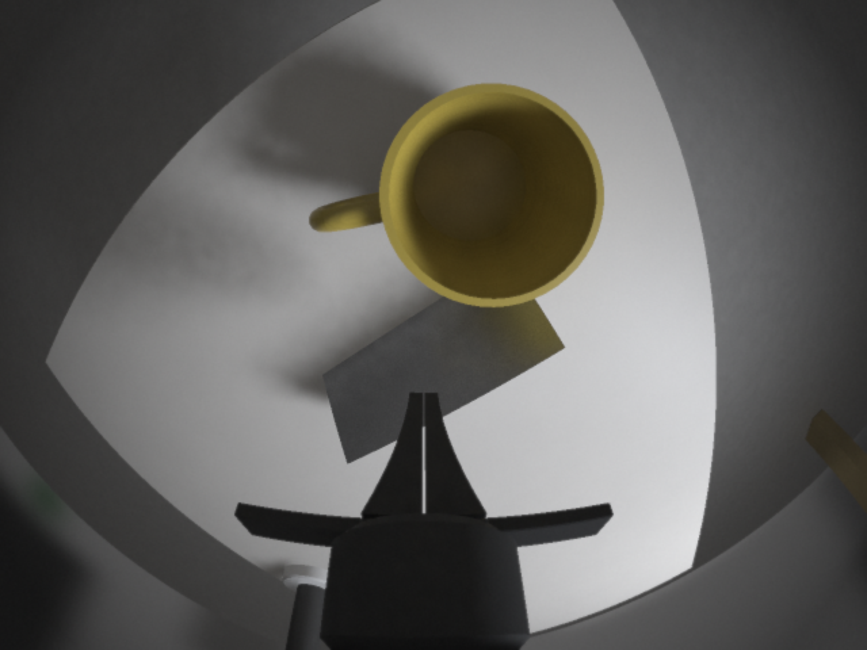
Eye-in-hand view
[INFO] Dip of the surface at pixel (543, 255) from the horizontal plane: 88 degrees
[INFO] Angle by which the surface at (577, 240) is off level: 89 degrees
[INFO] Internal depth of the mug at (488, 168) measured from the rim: 2.9 inches
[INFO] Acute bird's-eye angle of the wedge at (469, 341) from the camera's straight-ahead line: 59 degrees
